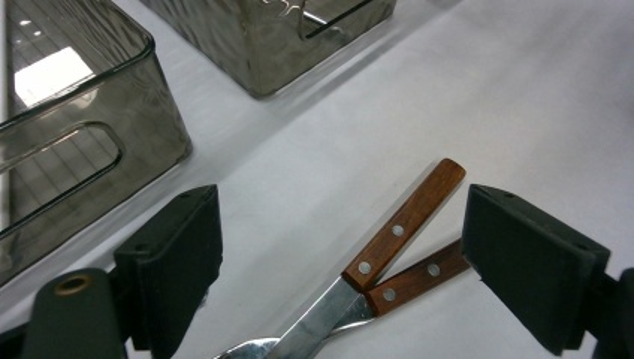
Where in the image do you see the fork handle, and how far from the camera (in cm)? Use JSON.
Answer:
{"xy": [423, 277], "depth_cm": 16.0}

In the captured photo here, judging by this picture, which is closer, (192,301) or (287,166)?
(192,301)

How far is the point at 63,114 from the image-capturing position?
116 millimetres

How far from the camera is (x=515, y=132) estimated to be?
0.22 metres

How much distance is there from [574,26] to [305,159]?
0.28 metres

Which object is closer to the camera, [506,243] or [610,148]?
[506,243]

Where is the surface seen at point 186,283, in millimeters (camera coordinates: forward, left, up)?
(74, 30, -24)

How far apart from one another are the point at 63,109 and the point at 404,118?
18.3 cm

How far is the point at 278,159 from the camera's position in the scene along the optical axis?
19.7 cm

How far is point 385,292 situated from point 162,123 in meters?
0.14

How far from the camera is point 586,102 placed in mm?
240

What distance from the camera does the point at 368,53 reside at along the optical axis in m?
0.25

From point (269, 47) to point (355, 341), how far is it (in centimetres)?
16.2

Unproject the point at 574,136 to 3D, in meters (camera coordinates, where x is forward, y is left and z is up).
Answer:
(0.223, -0.179, 0.030)

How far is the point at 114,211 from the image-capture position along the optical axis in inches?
6.78

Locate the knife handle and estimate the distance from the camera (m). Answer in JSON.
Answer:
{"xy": [407, 220], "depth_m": 0.173}

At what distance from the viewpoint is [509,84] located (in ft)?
0.80

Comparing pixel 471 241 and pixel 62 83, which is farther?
pixel 62 83

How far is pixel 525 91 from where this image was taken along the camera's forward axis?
24.0cm
